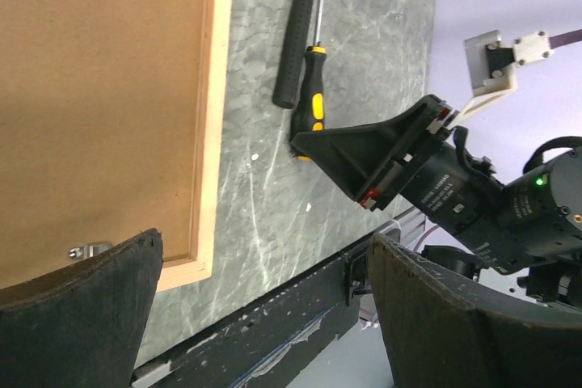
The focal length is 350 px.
<question>Check the distance from my fingertips to the screwdriver. Report lengths in centimeters.</question>
<answer>20.9 cm</answer>
<question>how far to the black textured tool handle from the fingertips
Report lengths in centimeters.</question>
<answer>23.4 cm</answer>
